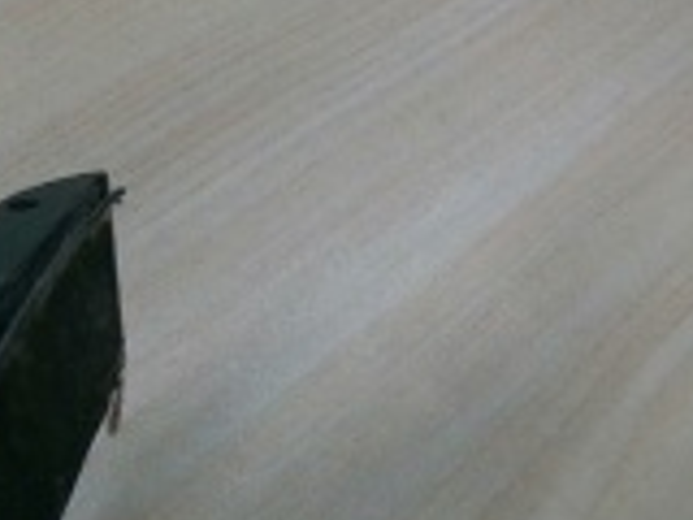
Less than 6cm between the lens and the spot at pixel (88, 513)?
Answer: No.
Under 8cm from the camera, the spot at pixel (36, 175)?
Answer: No.
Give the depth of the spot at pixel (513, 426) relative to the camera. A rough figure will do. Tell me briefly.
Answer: The range from the camera to the spot at pixel (513, 426) is 13cm.
